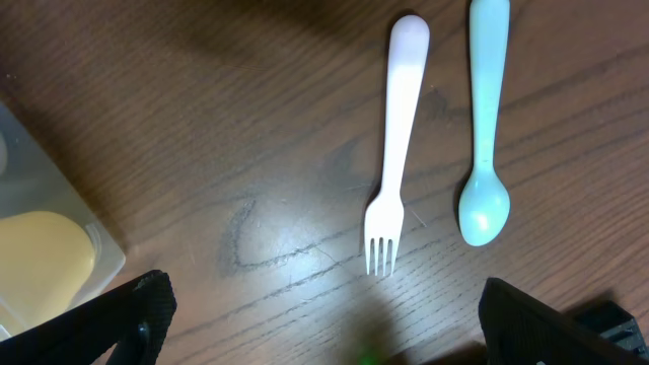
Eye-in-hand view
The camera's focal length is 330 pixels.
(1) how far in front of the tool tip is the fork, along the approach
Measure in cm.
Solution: around 12.9 cm
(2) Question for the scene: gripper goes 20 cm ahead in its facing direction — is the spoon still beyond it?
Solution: no
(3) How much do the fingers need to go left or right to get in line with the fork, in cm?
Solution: 4.8 cm to the right
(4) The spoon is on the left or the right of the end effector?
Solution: right
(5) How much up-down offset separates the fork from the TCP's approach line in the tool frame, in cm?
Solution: 6.8 cm up
